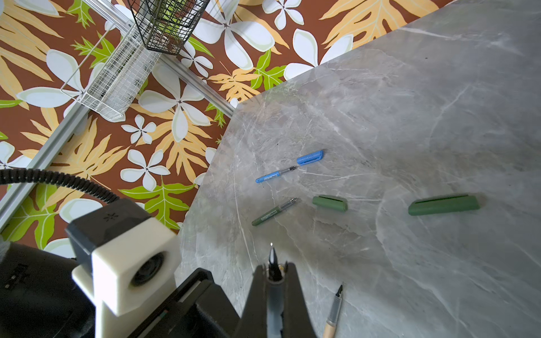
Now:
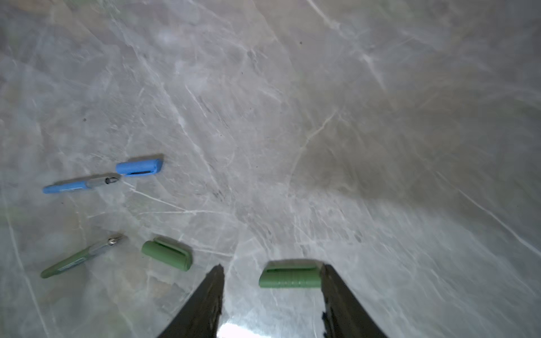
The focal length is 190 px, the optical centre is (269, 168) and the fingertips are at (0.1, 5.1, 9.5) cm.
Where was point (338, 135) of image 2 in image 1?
[475, 99]
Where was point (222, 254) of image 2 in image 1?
[371, 200]
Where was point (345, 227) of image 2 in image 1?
[499, 162]
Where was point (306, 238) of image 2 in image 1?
[453, 178]
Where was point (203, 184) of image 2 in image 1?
[354, 159]
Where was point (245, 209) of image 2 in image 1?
[390, 168]
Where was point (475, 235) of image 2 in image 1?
out of view
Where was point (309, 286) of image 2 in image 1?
[463, 209]
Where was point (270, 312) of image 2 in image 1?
[423, 239]
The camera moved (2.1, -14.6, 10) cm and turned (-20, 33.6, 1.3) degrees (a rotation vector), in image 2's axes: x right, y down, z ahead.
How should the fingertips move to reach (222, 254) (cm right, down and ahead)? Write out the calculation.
In image 1: (371, 200)
Lens distortion: small
With the camera's turn undone = (371, 200) rotated by (20, -33.6, -1.3) degrees = (250, 130)
Shift in y = 130 − 254 = -124 px
Pixels from centre = 130 − 168 = -38 px
Depth = (focal length × move down − pixels from centre × move ahead) ÷ shift = (190 × (-14.6) − (-38) × 10) ÷ (-124) = (-2774 − (-380)) ÷ (-124) = -2394 ÷ (-124) = 19.3 cm
Right of the camera ≈ -4.8 cm
Down from the camera ≈ 8.1 cm
Offset = (right, down, depth) − fingertips = (-4.8, 8.1, 19.3) − (0.1, 5.1, 9.5) = (-4.9, 3.0, 9.8) cm
Between the fingers? no
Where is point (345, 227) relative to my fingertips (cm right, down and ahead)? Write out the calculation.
In image 1: (499, 162)
Lens distortion: small
With the camera's turn undone = (499, 162) rotated by (20, -33.6, -1.3) degrees = (332, 102)
Shift in y = 102 − 227 = -125 px
Pixels from centre = 102 − 168 = -66 px
Depth = (focal length × move down − pixels from centre × move ahead) ÷ shift = (190 × (-14.6) − (-66) × 10) ÷ (-125) = (-2774 − (-660)) ÷ (-125) = -2114 ÷ (-125) = 16.9 cm
Right of the camera ≈ 6.8 cm
Down from the camera ≈ 4.9 cm
Offset = (right, down, depth) − fingertips = (6.8, 4.9, 16.9) − (0.1, 5.1, 9.5) = (6.7, -0.2, 7.4) cm
Between the fingers? no
